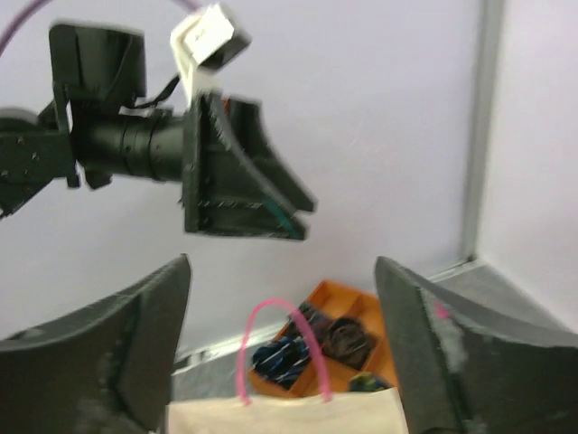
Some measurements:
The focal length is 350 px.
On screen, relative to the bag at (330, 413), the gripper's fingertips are higher.
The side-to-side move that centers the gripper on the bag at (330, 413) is 1.6 in right.
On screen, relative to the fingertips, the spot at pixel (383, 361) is lower.
